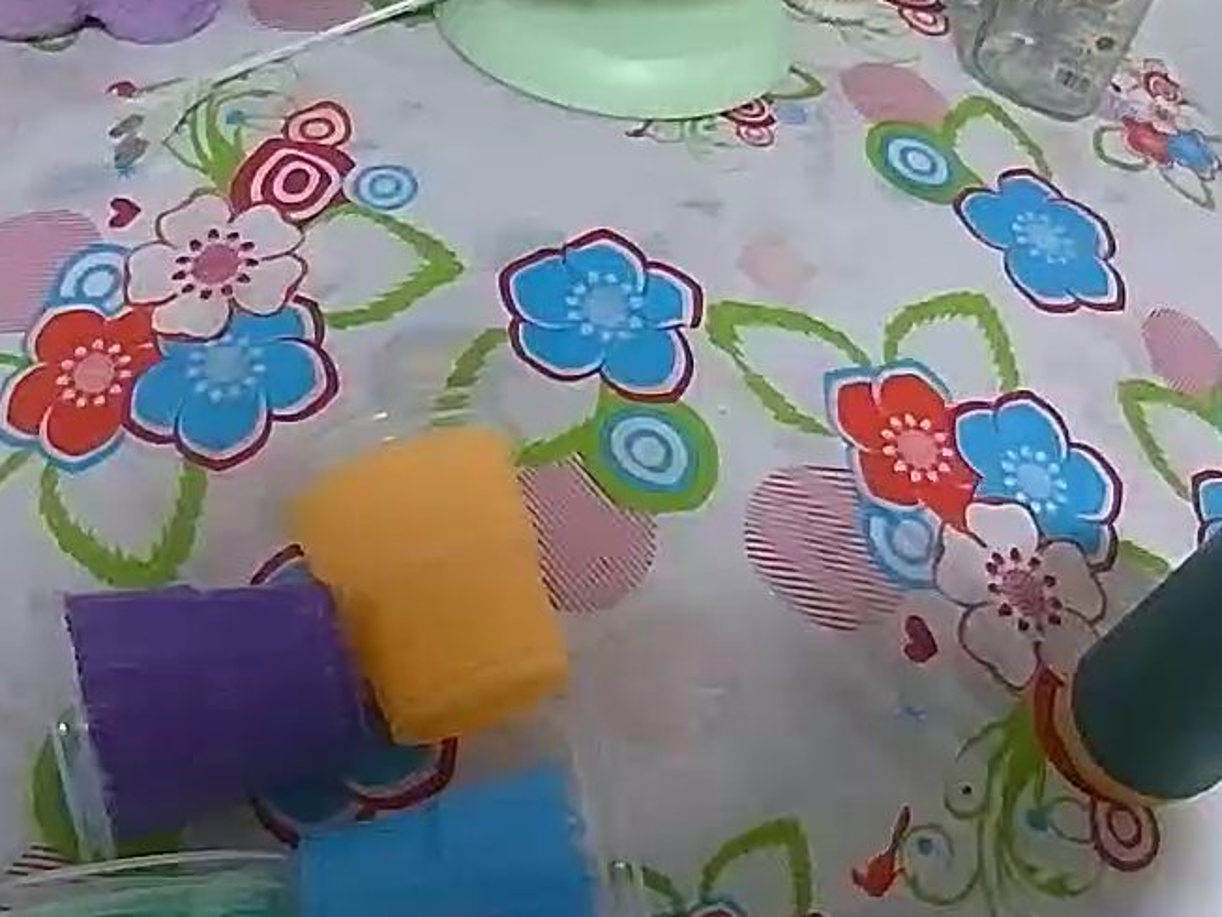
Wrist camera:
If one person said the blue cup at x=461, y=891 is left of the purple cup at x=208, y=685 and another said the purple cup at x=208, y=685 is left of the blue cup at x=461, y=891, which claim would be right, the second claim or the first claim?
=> the second claim
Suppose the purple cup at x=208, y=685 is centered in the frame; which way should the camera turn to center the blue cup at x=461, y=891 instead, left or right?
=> right
